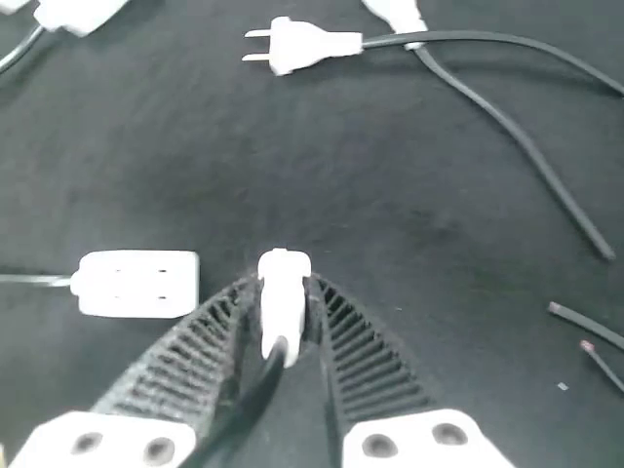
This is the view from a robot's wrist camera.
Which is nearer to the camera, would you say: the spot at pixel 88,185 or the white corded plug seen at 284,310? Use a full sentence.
Between the spot at pixel 88,185 and the white corded plug seen at 284,310, the one that comes first in depth is the white corded plug seen at 284,310.
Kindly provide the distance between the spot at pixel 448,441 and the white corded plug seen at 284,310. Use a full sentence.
The 3D distance between the spot at pixel 448,441 and the white corded plug seen at 284,310 comes to 2.2 inches.
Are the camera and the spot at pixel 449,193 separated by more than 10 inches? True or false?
False
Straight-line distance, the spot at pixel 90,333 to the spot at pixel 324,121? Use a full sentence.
The vector from the spot at pixel 90,333 to the spot at pixel 324,121 has a length of 6.0 inches.
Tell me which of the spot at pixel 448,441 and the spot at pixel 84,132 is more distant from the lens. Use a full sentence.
Of the spot at pixel 448,441 and the spot at pixel 84,132, the one with the larger depth is the spot at pixel 84,132.
